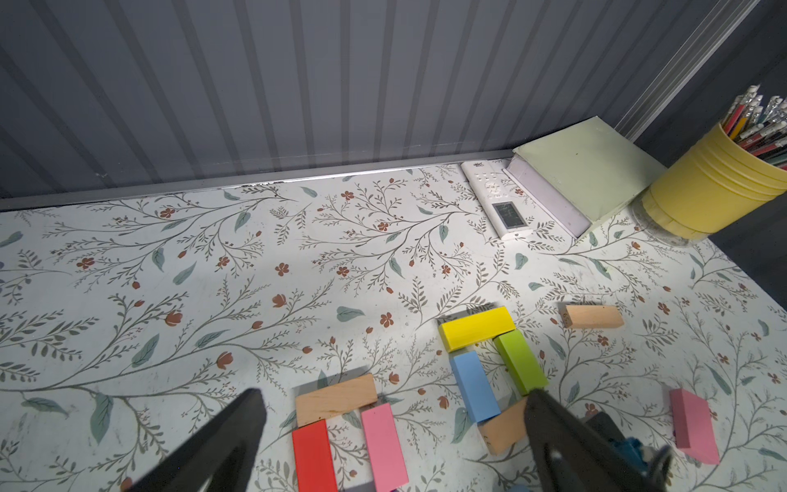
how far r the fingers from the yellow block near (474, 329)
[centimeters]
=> 25.0 cm
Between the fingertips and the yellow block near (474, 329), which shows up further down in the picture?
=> The fingertips
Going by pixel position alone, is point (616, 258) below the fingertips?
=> Nope
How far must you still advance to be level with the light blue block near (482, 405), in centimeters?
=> 11.7 cm
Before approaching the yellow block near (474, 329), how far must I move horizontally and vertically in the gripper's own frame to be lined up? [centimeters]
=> Right: 9.4 cm, down: 14.0 cm
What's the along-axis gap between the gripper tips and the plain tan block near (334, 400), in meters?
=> 0.109 m
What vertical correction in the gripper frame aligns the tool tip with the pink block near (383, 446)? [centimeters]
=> Down: 17.5 cm
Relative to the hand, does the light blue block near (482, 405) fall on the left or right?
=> Right
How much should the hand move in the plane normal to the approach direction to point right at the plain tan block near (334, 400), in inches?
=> Left: 2.2 in, down: 6.1 in
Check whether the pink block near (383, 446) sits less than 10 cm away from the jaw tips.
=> Nope
